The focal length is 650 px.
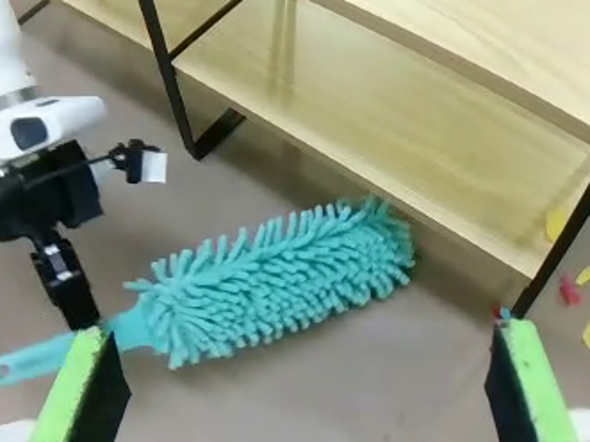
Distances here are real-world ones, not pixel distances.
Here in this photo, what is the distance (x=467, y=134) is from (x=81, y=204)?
33.4cm

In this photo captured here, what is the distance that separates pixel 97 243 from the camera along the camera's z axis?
0.700 meters

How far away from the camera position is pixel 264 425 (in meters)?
0.594

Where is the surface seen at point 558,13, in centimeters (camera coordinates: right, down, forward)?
(17.0, -13.1, 37.3)

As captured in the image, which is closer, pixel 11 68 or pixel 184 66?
pixel 11 68

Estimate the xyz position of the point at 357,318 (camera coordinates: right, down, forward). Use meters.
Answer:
(0.063, 0.098, 0.642)

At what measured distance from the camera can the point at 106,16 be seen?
2.157ft

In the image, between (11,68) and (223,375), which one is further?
(223,375)

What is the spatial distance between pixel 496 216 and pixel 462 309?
159 millimetres

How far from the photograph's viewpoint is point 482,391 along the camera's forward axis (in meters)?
0.596

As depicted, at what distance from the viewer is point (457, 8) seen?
378 mm

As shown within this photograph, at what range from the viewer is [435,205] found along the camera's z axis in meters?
0.519

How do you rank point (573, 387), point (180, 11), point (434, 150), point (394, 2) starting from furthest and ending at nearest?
point (180, 11), point (573, 387), point (434, 150), point (394, 2)

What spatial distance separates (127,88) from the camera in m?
0.813

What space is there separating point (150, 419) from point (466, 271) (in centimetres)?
35.4

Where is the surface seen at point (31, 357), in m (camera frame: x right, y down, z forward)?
(-0.217, 0.115, 0.494)

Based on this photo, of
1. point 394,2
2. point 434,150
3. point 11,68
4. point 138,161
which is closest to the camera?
point 394,2

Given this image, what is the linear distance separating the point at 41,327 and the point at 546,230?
1.678 ft

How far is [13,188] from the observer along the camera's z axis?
0.442 m

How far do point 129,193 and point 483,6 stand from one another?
0.483 m

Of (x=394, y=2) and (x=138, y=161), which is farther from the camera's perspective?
(x=138, y=161)

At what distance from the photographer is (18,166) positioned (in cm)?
44.9

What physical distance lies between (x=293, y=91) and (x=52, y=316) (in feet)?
1.150
